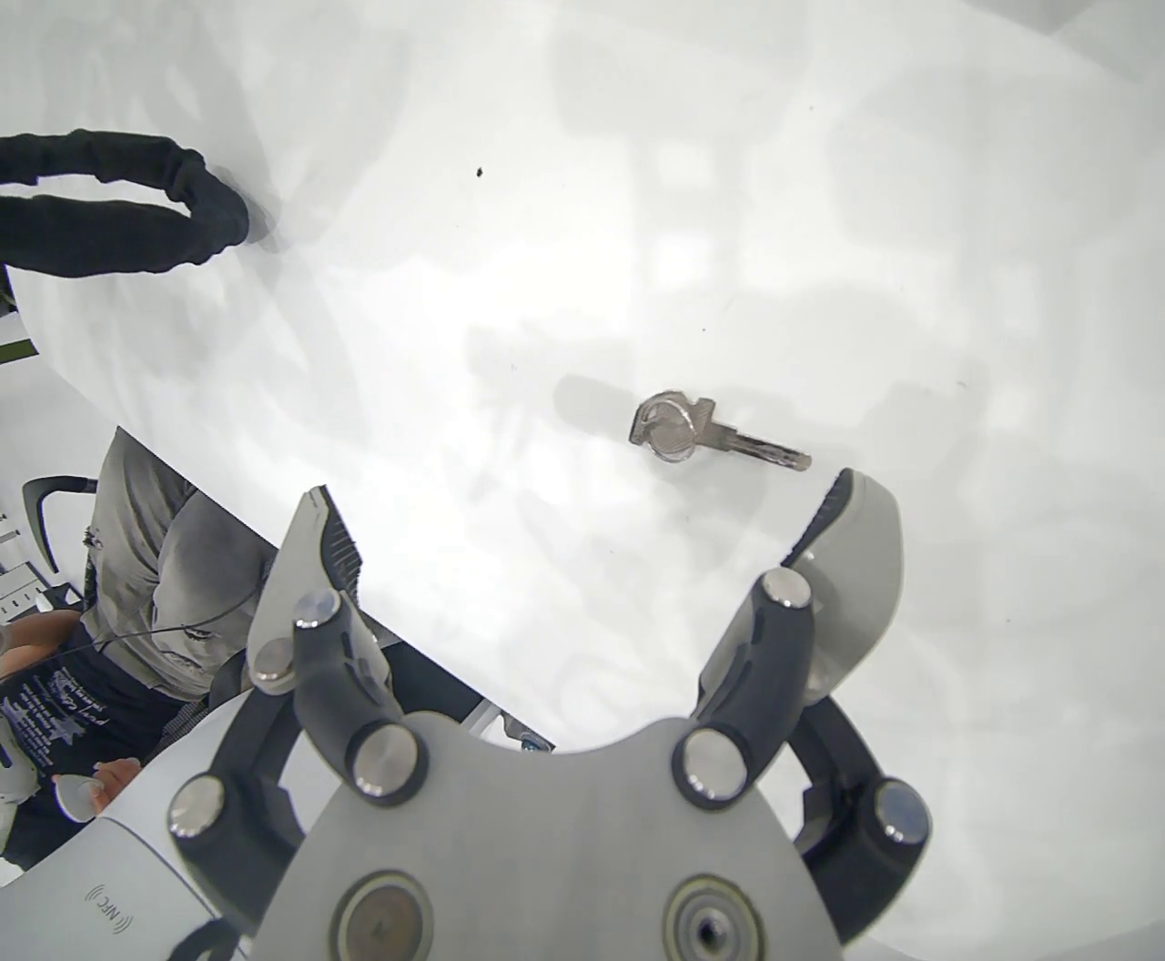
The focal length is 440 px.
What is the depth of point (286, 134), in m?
0.180
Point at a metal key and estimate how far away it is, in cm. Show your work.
Position in the image: (673, 425)
Endpoints: (635, 417), (811, 460)
Apparent span = sqrt((811 - 635)^2 + (460 - 417)^2) = 181 px
Real span: about 6.4 cm
Depth = focal length * real span / apparent span = 440 * 6.4 / 181 = 15.6 cm
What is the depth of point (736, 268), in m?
0.134
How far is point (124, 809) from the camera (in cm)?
30.2
